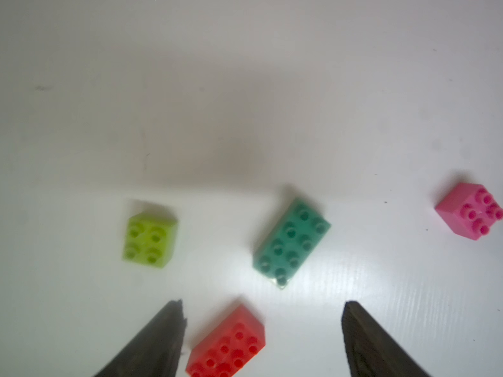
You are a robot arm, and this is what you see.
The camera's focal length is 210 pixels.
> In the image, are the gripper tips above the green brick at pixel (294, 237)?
no
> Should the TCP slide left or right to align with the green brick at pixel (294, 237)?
right
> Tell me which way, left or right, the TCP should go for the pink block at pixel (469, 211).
right
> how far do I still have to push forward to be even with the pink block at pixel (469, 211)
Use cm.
roughly 8.2 centimetres
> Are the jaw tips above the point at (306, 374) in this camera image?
yes
